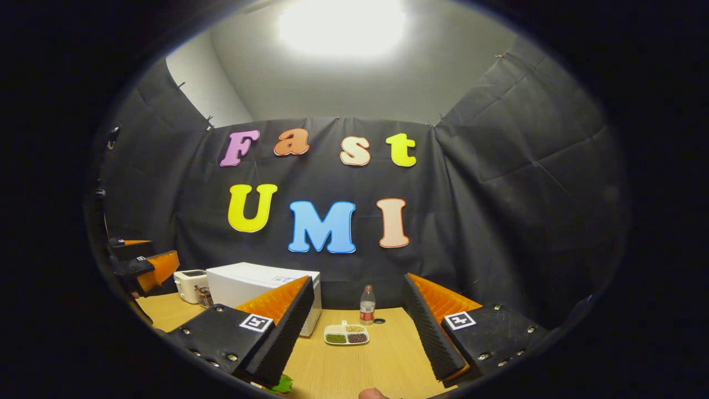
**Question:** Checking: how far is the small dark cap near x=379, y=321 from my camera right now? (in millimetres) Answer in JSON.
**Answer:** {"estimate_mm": 590}

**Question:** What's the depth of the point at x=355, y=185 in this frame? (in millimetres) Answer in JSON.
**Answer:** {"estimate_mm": 973}

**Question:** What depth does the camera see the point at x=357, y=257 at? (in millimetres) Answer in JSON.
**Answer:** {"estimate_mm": 846}

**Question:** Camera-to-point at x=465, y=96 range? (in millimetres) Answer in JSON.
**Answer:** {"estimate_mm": 759}

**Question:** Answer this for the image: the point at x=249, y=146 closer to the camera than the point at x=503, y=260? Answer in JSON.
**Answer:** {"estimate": false}

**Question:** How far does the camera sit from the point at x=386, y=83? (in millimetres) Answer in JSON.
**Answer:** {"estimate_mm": 1835}

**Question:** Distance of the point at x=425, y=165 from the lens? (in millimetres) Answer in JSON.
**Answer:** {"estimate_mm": 1029}

